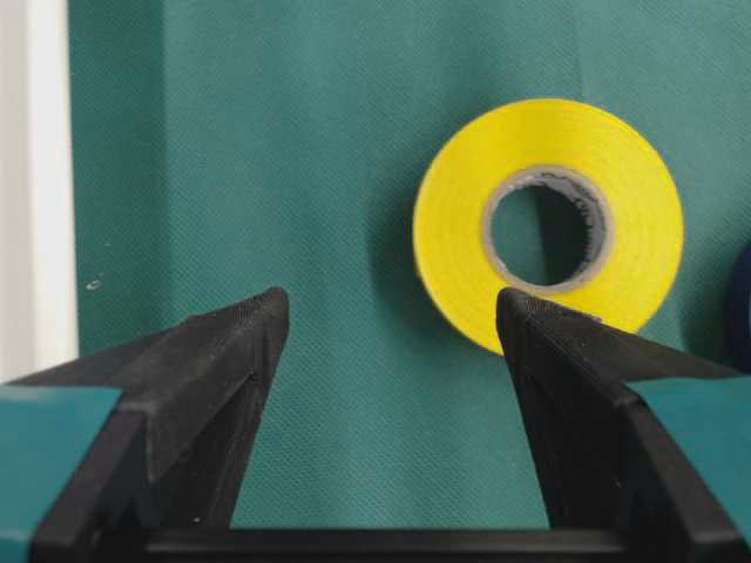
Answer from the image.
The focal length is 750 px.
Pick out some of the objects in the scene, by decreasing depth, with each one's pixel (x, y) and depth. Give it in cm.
1. yellow tape roll: [627, 196], 20.7 cm
2. white plastic strip: [38, 280], 18.6 cm

